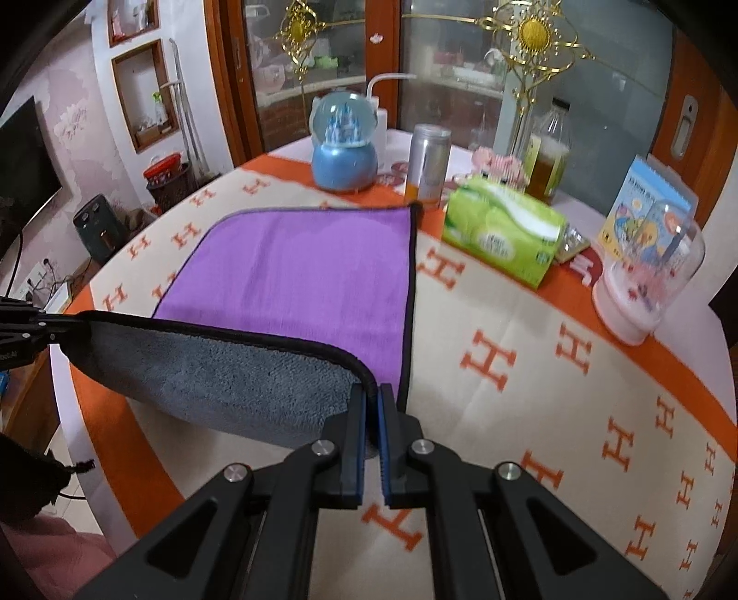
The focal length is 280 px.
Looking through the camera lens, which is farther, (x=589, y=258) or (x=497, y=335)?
(x=589, y=258)

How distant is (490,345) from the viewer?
0.805 feet

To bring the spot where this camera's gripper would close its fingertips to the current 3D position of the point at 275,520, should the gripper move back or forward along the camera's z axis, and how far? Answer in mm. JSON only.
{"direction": "back", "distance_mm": 82}

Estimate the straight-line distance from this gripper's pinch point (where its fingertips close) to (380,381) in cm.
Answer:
9.4

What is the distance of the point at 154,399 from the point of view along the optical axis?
14.6cm

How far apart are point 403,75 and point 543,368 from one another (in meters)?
0.452

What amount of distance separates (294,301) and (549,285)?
29.3 centimetres

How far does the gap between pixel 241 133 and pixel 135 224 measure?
0.760 meters

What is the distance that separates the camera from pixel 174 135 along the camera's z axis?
1.017 metres

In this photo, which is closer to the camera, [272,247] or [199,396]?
[199,396]

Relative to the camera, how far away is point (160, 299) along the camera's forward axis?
0.273m

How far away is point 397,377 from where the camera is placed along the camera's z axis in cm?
22.4

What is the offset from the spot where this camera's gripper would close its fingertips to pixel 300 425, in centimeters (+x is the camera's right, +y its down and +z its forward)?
(-3.6, 1.7, 0.0)

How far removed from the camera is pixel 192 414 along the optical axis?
144 mm

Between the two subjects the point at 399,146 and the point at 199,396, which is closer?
the point at 199,396

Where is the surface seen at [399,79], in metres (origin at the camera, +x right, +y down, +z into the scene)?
(0.072, -0.591, 0.514)

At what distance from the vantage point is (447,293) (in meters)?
0.282

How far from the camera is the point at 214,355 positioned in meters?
0.139

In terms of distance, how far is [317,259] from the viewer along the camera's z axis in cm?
30.3

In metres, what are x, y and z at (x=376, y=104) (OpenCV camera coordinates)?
(0.009, -0.349, 0.367)

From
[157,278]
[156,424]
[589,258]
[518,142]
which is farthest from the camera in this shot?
[518,142]

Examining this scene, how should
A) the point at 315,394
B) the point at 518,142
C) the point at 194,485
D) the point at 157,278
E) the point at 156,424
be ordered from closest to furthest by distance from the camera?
the point at 315,394 < the point at 194,485 < the point at 156,424 < the point at 157,278 < the point at 518,142

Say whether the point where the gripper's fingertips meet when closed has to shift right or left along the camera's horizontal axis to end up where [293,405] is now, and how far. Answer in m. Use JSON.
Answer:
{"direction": "left", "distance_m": 0.039}

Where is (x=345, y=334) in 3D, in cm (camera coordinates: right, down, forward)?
(-2.2, 1.5, 24.7)

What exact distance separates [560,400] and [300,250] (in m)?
0.316

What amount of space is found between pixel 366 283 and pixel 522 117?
54.6 cm

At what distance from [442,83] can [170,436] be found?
2.636 feet
